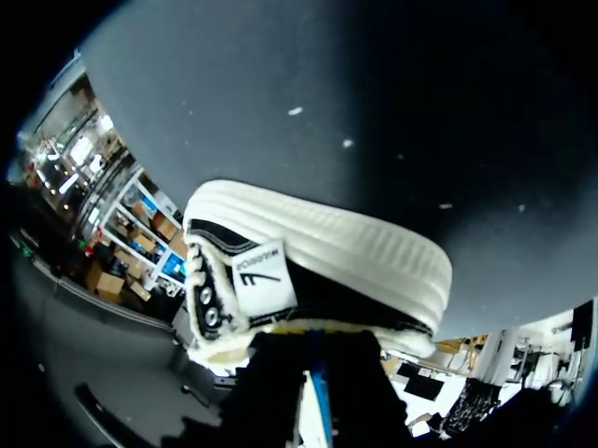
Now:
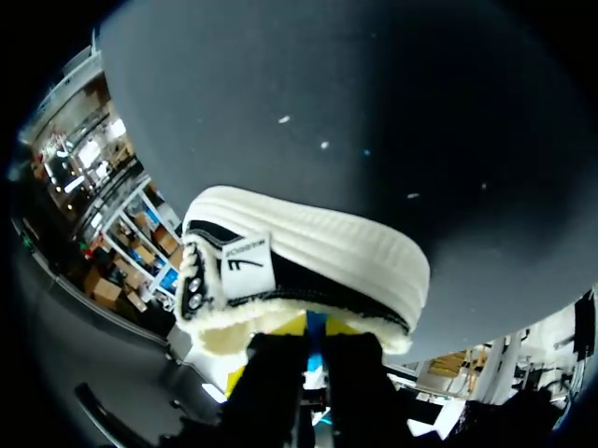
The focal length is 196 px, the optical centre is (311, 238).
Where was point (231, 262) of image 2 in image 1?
[244, 276]
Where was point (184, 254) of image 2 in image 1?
[188, 255]
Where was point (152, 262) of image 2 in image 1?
[153, 250]
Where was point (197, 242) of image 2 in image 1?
[201, 244]
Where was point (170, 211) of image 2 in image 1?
[166, 198]
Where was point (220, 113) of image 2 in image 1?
[216, 102]
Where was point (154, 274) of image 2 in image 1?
[155, 261]
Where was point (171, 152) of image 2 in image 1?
[162, 145]
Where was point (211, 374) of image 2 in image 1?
hidden
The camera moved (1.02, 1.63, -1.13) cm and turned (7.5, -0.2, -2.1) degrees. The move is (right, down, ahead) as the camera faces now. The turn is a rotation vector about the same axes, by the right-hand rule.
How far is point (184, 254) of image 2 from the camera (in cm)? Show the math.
Match in image 1: (188, 255)
Lens distortion: too large to triangulate
Depth ≈ 16.1 cm
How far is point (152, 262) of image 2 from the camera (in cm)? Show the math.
Match in image 1: (153, 250)
Lens distortion: too large to triangulate
Depth ≈ 223.7 cm
